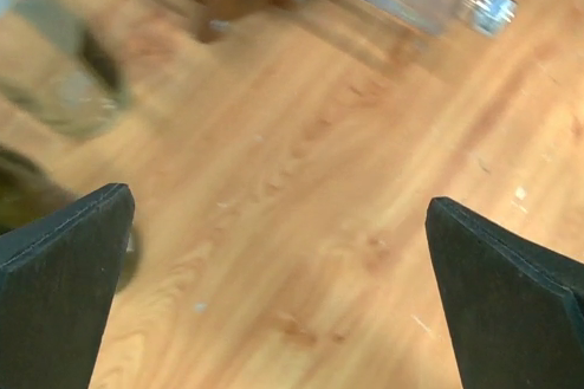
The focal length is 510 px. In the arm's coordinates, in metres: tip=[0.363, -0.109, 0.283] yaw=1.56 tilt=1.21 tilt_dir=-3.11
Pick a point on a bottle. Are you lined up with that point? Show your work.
Bottle: at (0, 24)
Going straight down, the gripper lands at: (322, 274)
Offset right in the picture: about -0.184 m
Offset up in the picture: about 0.131 m
Picture right, in the arm's axes = (cos(yaw), sin(yaw)) = (cos(1.56), sin(1.56)) = (0.011, 1.000)
Picture up, in the arm's axes = (-sin(yaw), cos(yaw)) = (-1.000, 0.011)
Move = offset right * picture right + offset up * picture up = -0.184 * (0.011, 1.000) + 0.131 * (-1.000, 0.011) = (-0.133, -0.183) m
Target = tip + move = (0.363, -0.109) + (-0.133, -0.183) = (0.230, -0.292) m
Distance to move = sqrt((-0.133)^2 + (-0.183)^2) = 0.226 m
Lined up (within 0.02 m)? 0.226 >= 0.02, so no
